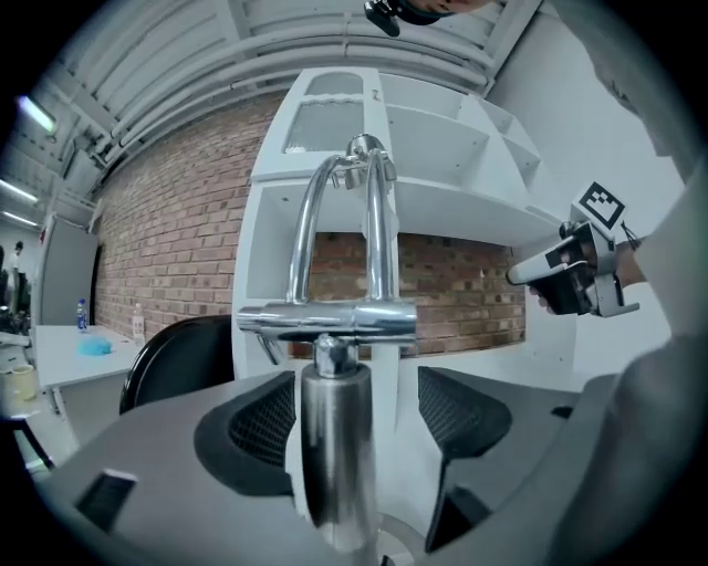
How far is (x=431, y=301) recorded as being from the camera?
1.929ft

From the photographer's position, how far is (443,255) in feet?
2.00

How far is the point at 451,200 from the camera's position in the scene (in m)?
0.35

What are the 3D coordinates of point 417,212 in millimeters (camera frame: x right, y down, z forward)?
(168, -195, 419)

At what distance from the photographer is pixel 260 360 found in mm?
287

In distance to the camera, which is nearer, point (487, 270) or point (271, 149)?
point (271, 149)

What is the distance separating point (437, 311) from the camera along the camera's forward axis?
58.4 centimetres

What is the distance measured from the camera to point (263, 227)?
1.023 feet

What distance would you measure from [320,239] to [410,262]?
0.35 m

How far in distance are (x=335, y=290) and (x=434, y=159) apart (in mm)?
640

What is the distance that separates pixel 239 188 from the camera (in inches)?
23.96

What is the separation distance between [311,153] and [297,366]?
1.855ft

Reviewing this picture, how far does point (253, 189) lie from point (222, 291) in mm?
465

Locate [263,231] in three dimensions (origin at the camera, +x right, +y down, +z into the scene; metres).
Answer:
(-0.192, -0.110, 0.314)

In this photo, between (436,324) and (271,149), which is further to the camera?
(436,324)

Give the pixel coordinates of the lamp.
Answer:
[339,441]

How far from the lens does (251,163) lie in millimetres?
629

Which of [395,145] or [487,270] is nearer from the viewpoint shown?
[395,145]
